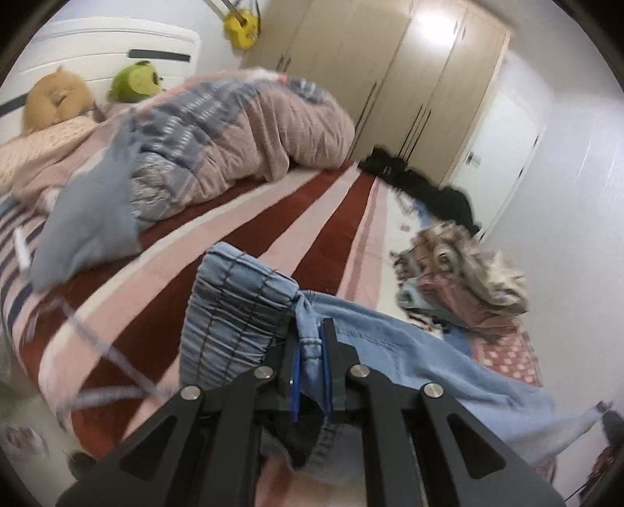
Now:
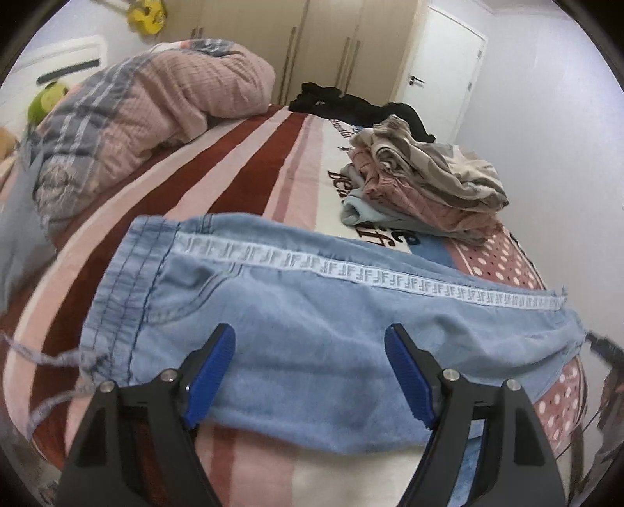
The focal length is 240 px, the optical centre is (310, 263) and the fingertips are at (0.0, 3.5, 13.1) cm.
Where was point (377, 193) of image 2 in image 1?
[429, 287]
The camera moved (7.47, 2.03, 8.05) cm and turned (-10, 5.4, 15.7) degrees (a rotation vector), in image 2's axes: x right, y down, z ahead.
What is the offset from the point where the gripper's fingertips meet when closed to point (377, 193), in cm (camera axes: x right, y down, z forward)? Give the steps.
Same point in image 1: (429, 287)
Lens distortion: too large to triangulate
Estimated depth ≈ 32.5 cm
Right of the camera ≈ 9.7 cm
Down from the camera ≈ -10.0 cm
Offset = (right, down, depth) - fingertips = (9.7, -10.0, 32.5) - (0.0, 3.5, 13.1) = (9.7, -13.5, 19.4) cm
Would closing now pinch that exact spot? no
